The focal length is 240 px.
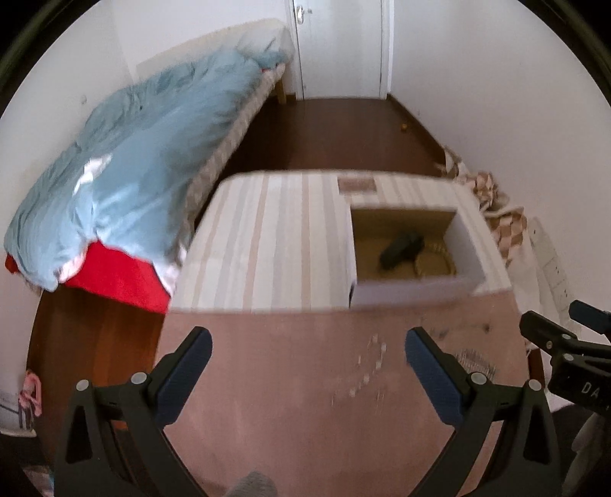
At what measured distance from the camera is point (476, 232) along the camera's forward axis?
0.36m

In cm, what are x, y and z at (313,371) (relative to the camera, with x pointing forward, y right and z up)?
(26.0, 0.7, -13.5)

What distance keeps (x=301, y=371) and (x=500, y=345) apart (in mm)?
295

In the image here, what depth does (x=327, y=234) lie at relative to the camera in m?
0.38

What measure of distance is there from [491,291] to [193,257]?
1.650 feet

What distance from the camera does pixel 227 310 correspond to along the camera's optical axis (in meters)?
0.31

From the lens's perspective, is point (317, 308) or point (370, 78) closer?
point (317, 308)

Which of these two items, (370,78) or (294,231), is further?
(370,78)

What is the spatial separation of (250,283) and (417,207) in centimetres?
26.4

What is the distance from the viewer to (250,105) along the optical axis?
2.782 feet

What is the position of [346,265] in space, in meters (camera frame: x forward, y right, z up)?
(0.341, 0.058, -0.009)

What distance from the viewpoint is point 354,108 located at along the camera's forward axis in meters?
1.77

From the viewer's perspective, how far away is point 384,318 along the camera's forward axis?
0.29 meters

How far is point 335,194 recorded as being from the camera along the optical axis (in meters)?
0.43

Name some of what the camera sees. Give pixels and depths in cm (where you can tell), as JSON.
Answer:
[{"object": "blue duvet", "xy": [133, 161], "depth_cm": 33.3}, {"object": "pale bead strand", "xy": [366, 367]}]

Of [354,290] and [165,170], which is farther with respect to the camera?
[165,170]

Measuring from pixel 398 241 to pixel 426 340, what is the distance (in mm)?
232

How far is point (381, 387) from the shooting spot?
0.24m
